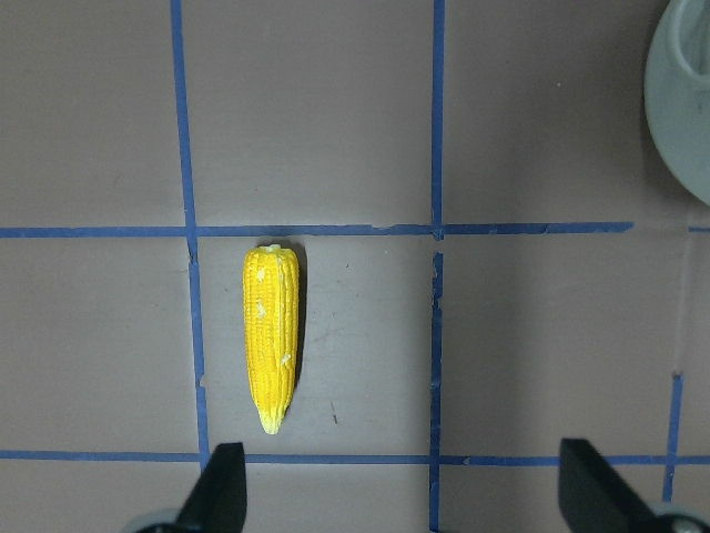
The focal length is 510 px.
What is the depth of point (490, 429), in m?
0.531
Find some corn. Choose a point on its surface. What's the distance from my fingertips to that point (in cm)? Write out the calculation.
Where the fingertips would meet: at (397, 453), depth ≈ 16.0 cm
Corn: at (270, 280), depth ≈ 46.7 cm
Forward = object depth − fingertip depth = 46.7 − 16.0 = 30.7 cm
Right of the fingertips ≈ -9.2 cm
Down from the fingertips ≈ -4.7 cm
Distance = √(forward² + right² + down²) = √(30.7² + (-9.2)² + (-4.7)²) = 32.4 cm
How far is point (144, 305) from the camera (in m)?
0.523
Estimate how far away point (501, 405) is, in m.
0.527
